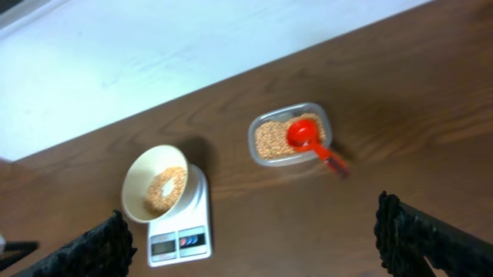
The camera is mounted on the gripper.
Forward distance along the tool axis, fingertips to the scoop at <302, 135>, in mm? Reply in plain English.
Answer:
The axial distance from the jaws to the scoop at <302, 135> is 389 mm.
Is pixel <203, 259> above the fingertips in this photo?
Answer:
No.
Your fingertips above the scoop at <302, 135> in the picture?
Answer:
No.
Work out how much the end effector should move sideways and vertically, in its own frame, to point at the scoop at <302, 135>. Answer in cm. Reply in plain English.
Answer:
In the tool frame, pointing the fingers straight at the scoop at <302, 135> calls for a shift of 11.4 cm to the right and 13.5 cm down.
